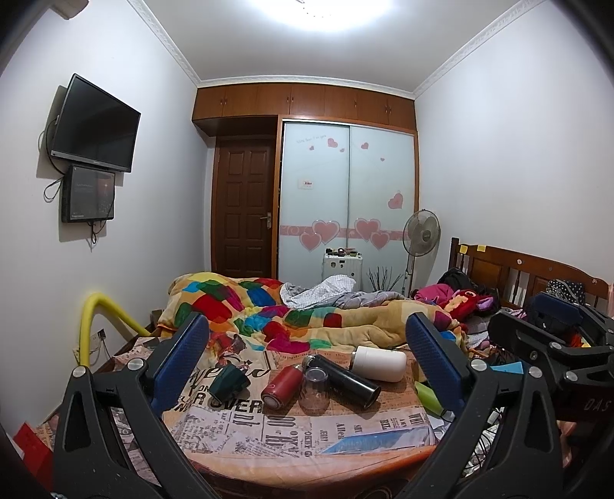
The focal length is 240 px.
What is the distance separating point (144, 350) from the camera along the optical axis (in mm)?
675

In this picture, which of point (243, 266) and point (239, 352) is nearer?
point (239, 352)

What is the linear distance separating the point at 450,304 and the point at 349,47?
2.186 meters

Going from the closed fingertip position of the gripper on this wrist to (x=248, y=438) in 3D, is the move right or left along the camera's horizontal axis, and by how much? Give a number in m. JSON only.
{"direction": "left", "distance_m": 0.116}

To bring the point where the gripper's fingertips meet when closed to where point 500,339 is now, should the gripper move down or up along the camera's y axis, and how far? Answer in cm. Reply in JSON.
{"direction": "down", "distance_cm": 7.6}

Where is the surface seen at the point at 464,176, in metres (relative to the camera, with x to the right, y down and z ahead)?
(1.271, -0.574, 1.539)

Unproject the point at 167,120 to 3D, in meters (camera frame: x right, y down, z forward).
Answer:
(-1.304, -1.184, 1.681)

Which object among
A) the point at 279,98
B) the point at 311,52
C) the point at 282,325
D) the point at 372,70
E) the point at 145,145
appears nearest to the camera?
the point at 282,325

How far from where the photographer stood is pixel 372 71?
6.231 ft

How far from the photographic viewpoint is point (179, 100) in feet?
5.896

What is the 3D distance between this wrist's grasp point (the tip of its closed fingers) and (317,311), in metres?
0.989

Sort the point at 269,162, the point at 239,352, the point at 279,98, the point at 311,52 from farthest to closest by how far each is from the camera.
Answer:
the point at 269,162
the point at 279,98
the point at 311,52
the point at 239,352

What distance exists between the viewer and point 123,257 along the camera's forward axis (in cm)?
129.8

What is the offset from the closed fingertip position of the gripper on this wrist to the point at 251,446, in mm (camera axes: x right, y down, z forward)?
(-108, 347, 191)

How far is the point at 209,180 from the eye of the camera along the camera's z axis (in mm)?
2918

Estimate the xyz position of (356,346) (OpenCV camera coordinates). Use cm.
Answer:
(19.0, 38.8, 85.6)

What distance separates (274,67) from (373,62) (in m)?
1.012

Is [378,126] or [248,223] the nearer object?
[378,126]

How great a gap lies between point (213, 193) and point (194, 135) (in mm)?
855

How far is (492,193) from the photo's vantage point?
1223 millimetres

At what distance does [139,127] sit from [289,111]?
5.097 feet

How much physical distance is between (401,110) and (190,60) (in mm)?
2402

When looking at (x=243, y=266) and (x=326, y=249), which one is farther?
(x=243, y=266)

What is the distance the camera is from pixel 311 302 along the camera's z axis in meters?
1.197

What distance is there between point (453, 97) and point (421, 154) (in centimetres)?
84.9

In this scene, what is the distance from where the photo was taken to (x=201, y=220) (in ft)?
9.457

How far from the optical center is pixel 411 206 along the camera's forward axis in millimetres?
2441
